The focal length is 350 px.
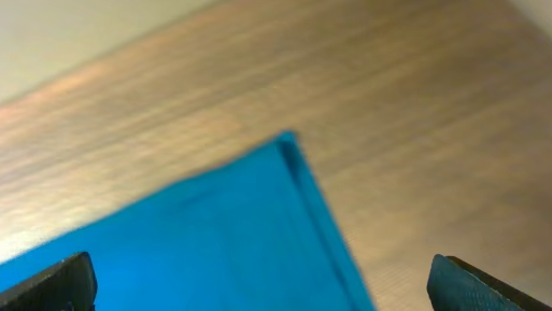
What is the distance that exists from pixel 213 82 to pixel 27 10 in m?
0.182

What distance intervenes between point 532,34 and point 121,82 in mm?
434

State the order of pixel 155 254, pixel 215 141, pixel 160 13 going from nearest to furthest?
pixel 155 254 → pixel 215 141 → pixel 160 13

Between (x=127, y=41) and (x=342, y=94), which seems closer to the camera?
(x=342, y=94)

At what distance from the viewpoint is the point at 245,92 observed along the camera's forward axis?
0.363m

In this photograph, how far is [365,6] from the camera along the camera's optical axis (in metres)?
0.383

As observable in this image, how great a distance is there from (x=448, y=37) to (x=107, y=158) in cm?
37.2

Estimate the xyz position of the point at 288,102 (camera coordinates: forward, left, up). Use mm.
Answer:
(352, -13, 53)

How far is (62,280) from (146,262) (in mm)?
251

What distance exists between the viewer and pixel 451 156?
311mm

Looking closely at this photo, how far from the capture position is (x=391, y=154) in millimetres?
318

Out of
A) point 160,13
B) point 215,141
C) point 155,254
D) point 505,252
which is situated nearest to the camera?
point 505,252

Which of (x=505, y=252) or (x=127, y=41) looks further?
(x=127, y=41)

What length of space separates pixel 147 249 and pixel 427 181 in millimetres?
255

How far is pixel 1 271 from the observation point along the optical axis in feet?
1.068

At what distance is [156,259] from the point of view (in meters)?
0.311

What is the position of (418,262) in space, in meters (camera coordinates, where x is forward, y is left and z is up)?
(0.283, -0.114, -0.085)

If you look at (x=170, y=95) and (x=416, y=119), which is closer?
(x=416, y=119)

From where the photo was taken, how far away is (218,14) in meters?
0.406

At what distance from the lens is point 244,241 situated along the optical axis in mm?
307

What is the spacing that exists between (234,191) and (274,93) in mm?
109

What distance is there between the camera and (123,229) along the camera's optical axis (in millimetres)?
325

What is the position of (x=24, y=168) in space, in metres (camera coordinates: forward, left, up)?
(0.364, 0.268, -0.014)
